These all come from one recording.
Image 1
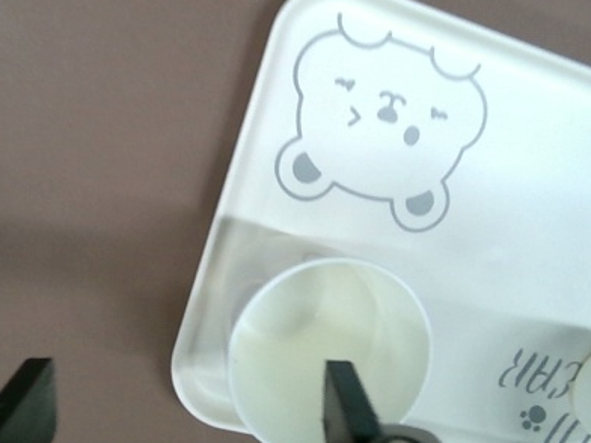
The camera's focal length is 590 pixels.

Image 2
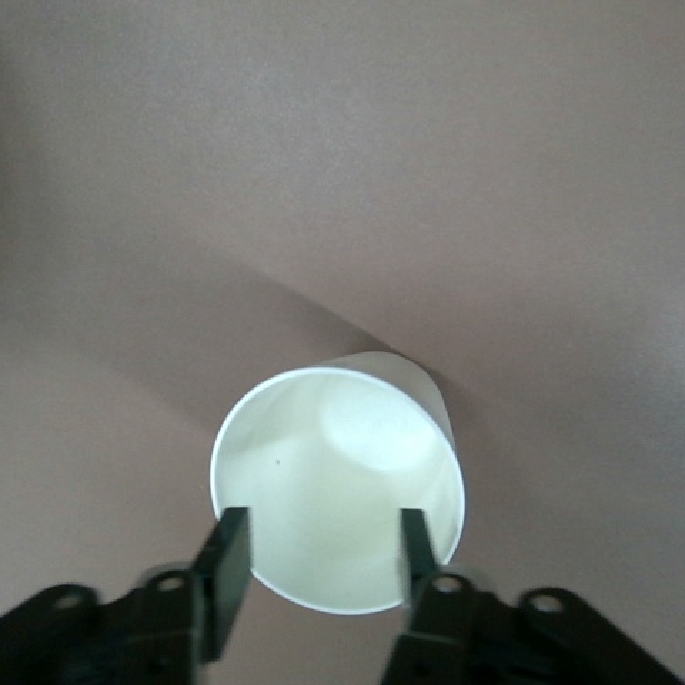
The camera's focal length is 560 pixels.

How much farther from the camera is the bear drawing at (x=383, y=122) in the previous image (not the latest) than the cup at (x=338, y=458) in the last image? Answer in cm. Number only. 4.8
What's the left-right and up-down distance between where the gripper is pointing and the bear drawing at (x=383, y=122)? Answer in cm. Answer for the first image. 8.8 to the right / 8.0 up
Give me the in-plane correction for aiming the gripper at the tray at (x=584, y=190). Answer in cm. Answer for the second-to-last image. 20.1 to the right / 4.4 up
